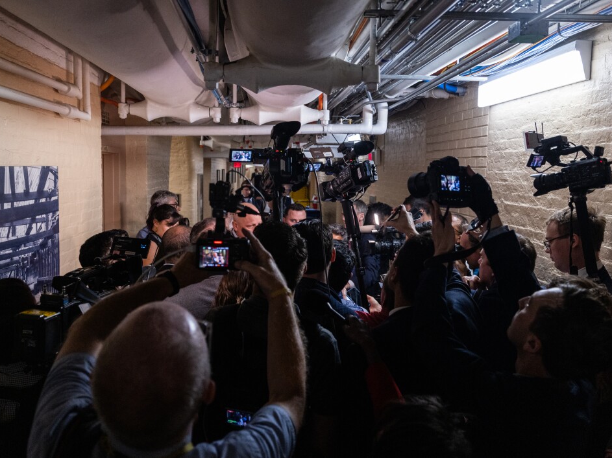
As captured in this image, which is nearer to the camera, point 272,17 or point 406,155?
point 272,17

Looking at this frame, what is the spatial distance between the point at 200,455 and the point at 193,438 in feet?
1.92

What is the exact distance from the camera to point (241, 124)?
5.82 m

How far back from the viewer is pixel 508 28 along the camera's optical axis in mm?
2495

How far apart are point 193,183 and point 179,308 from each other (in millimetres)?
8603

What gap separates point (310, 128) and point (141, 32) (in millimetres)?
3380

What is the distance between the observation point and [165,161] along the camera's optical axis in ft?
21.9

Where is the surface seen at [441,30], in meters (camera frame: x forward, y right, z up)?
(2.76, 0.91, 1.33)

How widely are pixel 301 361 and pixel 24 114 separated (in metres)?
3.12

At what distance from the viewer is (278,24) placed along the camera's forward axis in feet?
6.17

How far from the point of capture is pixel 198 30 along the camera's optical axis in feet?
8.08

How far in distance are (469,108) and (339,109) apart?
8.48 feet

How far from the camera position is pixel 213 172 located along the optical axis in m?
13.0

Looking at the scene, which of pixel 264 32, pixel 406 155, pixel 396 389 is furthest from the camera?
pixel 406 155

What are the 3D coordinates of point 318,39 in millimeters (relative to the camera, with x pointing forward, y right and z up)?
(2106, 63, 972)

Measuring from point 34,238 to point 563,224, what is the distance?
3.68 m

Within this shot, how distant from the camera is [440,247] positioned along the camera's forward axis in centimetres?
149

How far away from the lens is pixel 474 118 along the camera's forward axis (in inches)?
180

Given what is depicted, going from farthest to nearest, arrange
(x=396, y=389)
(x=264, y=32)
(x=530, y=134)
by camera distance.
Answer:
(x=530, y=134)
(x=264, y=32)
(x=396, y=389)

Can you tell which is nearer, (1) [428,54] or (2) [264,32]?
(2) [264,32]

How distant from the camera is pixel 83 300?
1.46m

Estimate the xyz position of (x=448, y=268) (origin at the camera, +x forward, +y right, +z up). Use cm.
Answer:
(179, 62, -17)

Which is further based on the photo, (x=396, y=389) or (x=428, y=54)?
(x=428, y=54)
